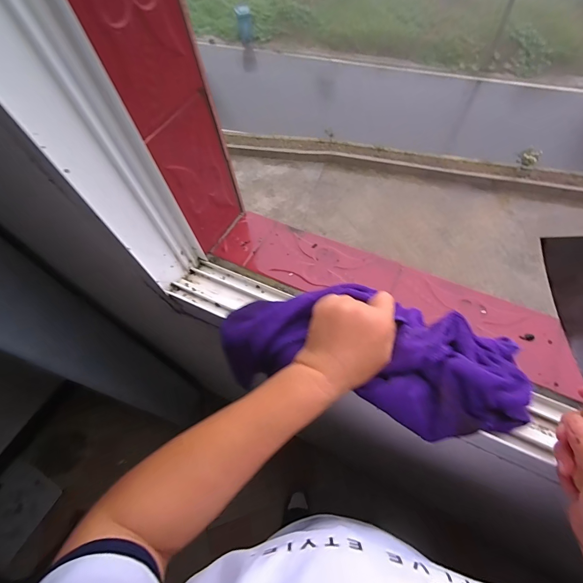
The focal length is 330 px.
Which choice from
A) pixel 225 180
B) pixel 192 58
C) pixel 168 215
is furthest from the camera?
pixel 225 180

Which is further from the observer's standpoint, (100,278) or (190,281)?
(100,278)

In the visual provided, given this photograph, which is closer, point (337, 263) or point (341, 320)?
point (341, 320)

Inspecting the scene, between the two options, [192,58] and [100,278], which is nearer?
[192,58]

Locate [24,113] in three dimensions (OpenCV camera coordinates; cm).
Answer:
(-17.7, -11.9, 22.3)

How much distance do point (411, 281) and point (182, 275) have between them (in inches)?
12.15

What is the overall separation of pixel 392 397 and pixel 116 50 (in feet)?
1.253

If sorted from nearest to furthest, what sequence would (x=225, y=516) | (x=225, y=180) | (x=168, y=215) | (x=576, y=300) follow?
(x=576, y=300)
(x=168, y=215)
(x=225, y=180)
(x=225, y=516)

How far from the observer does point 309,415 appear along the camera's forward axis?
11.77 inches

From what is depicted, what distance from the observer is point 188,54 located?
321 mm

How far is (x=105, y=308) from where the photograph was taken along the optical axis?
2.494 feet

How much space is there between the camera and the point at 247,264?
0.471 metres

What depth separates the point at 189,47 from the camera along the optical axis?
31.9cm

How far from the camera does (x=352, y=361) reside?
0.990 ft

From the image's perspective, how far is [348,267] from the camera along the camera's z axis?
45.2 cm

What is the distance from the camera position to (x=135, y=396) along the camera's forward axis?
0.883 m

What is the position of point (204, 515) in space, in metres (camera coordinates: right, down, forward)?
(-0.073, 0.189, 0.280)

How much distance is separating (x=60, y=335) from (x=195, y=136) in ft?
1.808

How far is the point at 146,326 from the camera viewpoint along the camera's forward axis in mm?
860

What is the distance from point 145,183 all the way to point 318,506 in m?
1.193

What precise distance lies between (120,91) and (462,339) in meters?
0.384

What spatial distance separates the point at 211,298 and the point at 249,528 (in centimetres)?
104.2

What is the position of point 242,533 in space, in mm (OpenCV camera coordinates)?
(-161, 805, 1101)
